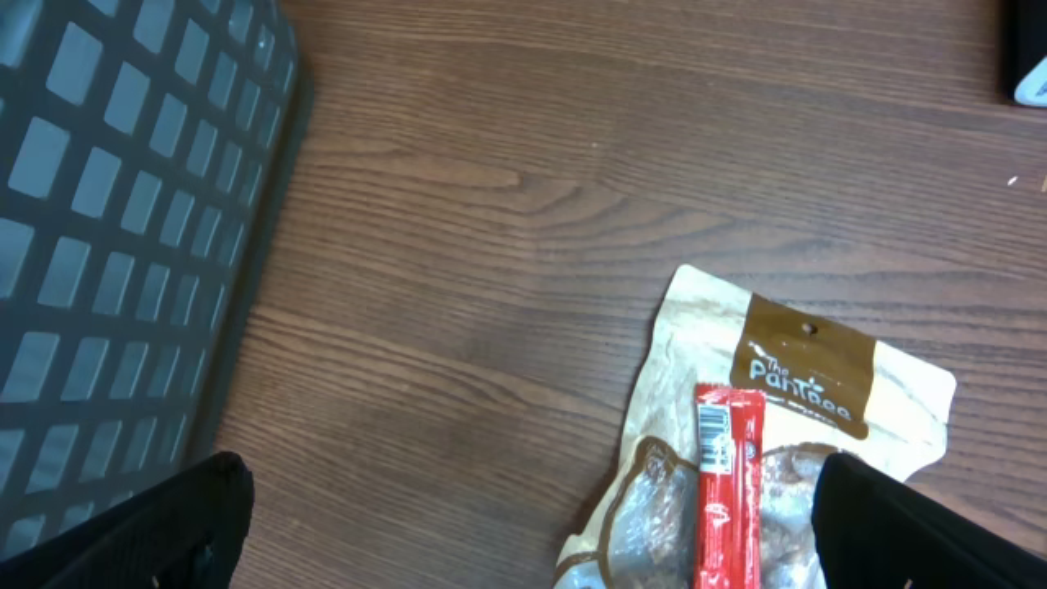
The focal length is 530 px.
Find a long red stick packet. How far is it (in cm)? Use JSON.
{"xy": [728, 406], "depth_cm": 26.4}
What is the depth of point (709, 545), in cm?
25.1
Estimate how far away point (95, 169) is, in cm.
20.4
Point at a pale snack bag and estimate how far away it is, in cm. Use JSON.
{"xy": [859, 400], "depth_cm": 26.8}
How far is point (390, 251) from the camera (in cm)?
34.0
